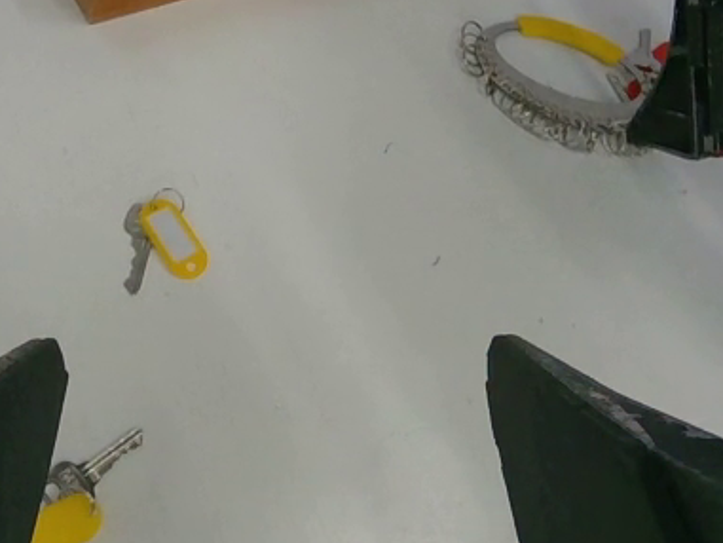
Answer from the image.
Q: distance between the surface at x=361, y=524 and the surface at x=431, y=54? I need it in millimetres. 303
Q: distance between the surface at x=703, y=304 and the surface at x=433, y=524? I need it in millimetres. 233
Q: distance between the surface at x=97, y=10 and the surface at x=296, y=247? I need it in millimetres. 183
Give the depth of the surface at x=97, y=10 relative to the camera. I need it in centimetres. 41.6
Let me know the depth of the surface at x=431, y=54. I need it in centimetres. 49.8
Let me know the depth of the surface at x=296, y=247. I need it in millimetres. 409
